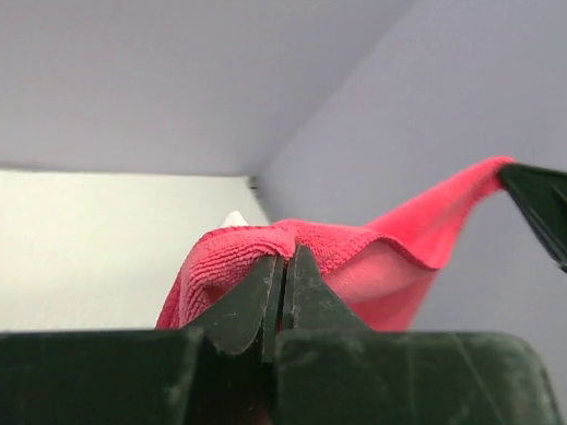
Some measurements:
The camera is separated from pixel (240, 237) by 138 mm.
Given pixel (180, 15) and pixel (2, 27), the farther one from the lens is pixel (180, 15).
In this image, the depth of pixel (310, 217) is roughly 1029 mm.
